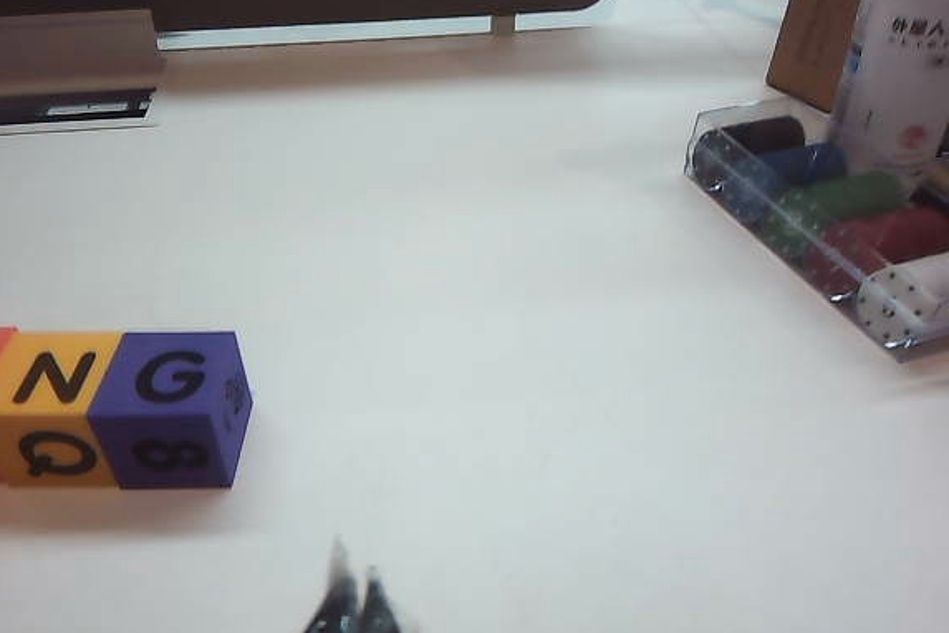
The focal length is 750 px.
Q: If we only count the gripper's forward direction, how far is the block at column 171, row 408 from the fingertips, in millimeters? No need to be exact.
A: Around 182 millimetres to go.
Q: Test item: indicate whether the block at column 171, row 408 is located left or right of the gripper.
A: Easy: left.
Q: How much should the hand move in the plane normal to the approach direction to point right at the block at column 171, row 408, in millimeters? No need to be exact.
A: Move 102 millimetres left and 119 millimetres down.
